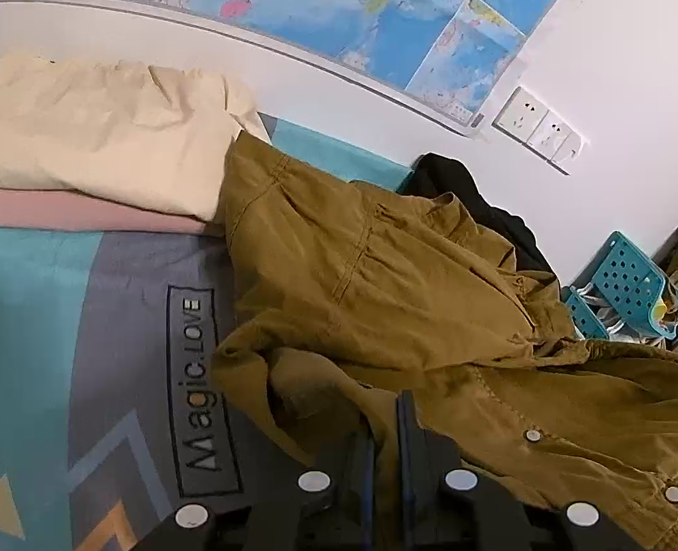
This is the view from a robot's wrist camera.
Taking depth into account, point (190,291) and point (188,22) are 15.0 in apart.
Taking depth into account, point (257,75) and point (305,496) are 21.7 in apart.
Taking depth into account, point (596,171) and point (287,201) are 30.0 in apart.
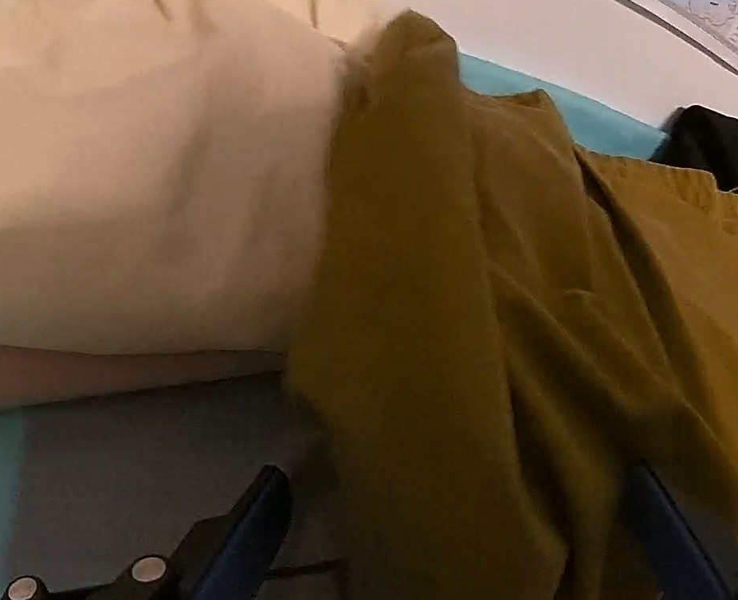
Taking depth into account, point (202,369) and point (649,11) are 15.9 in apart.
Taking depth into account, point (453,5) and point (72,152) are 11.5 in apart.
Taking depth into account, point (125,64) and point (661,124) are 17.4 in apart.
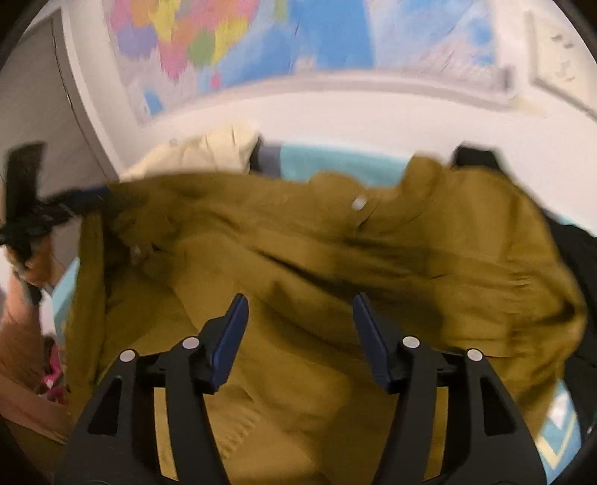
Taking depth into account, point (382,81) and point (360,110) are 1.8 in apart.
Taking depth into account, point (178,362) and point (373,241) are 6.4 in apart.
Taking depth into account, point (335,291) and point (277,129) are 9.7 in apart.
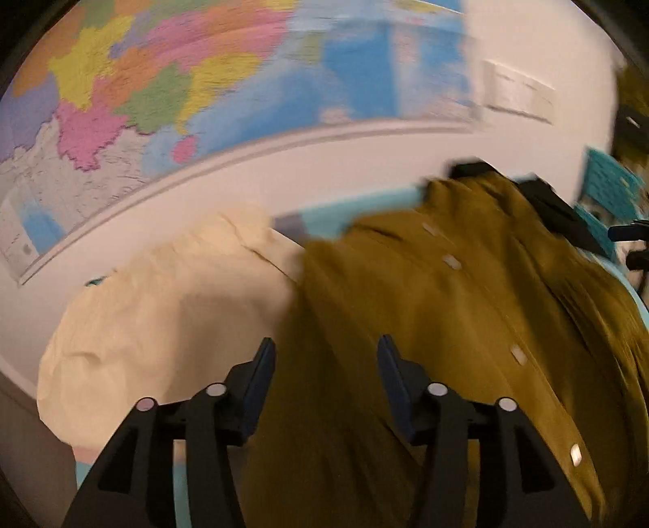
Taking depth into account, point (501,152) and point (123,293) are 30.0 in apart.
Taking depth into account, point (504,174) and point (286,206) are 19.5 in apart.
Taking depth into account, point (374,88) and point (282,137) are 6.5 in apart.
